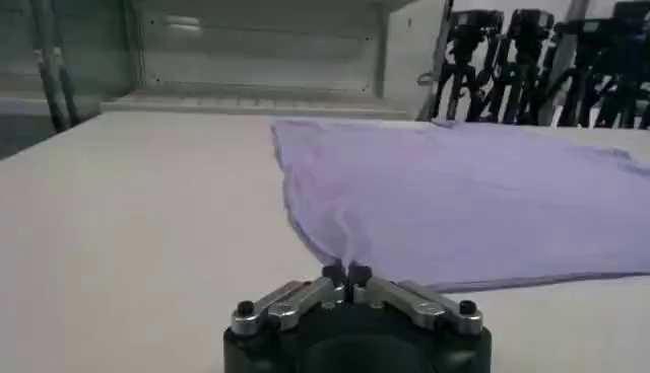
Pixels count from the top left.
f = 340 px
Operator: In this photo, does the shirt at [466, 204] lie less than 20 centimetres from the point the shot was taken from?
Robot: Nope.
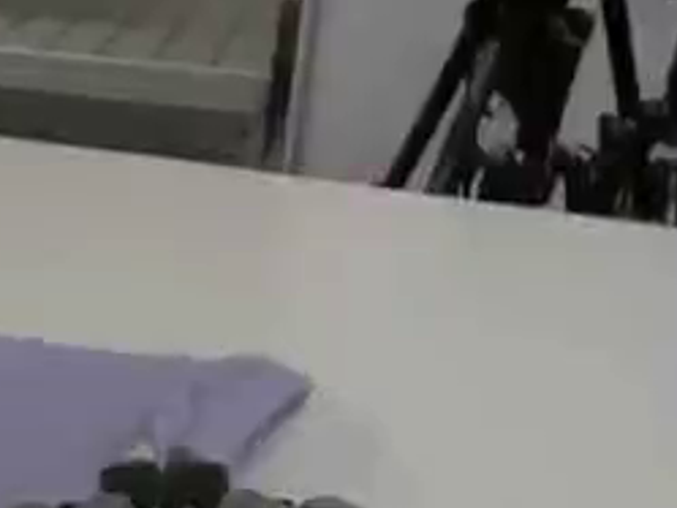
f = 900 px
Operator: In this photo, does the spot at pixel [357, 395] lie less than 74 centimetres from the point the shot was taken from?
Robot: Yep.
